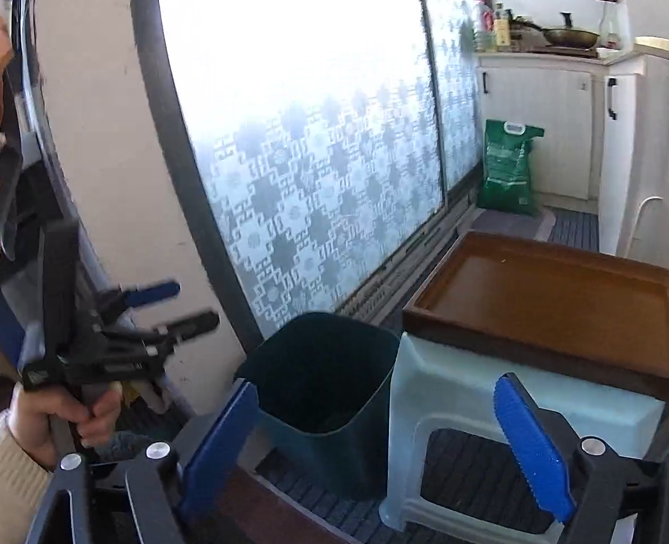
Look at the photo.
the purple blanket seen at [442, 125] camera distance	Not in view
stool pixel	[432, 399]
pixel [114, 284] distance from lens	37 cm
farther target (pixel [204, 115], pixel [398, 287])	Pixel [398, 287]
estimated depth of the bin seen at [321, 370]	66 cm
